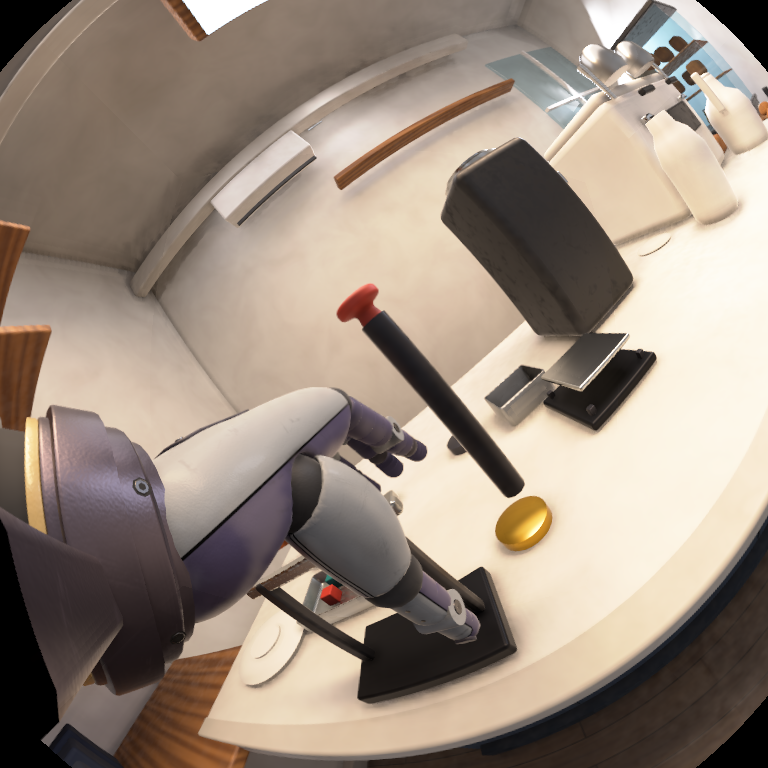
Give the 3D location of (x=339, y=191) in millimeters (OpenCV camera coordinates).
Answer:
(-344, -1490, 1961)

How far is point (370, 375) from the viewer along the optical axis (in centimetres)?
215.5

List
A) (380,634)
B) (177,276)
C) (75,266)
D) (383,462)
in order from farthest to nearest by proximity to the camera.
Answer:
(177,276) > (75,266) > (380,634) > (383,462)

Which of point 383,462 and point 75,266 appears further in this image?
point 75,266

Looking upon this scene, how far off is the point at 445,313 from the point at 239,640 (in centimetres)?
231.7

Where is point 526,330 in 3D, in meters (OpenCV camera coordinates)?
(0.561, -0.211, 1.070)

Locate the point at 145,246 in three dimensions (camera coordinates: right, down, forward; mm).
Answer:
(-2159, -1245, 1886)

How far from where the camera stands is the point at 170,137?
1192mm

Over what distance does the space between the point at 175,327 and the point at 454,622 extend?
9.381 feet

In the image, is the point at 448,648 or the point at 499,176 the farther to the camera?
the point at 499,176

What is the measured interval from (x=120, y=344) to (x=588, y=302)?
243.5cm

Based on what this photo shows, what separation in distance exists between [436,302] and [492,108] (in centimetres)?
204.3

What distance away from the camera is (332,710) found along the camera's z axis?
0.219 m

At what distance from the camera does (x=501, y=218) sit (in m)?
0.582

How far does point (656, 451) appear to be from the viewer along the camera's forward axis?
0.247 metres

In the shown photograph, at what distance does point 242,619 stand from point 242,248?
2.494m

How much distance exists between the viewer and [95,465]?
1.21 inches

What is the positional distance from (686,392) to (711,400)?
49 millimetres

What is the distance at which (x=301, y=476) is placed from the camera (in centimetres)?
7.7

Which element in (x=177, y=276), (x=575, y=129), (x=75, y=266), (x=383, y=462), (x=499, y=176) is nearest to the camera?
(x=383, y=462)

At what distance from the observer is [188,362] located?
207.1 cm

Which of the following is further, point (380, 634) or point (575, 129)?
point (575, 129)

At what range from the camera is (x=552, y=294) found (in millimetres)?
619
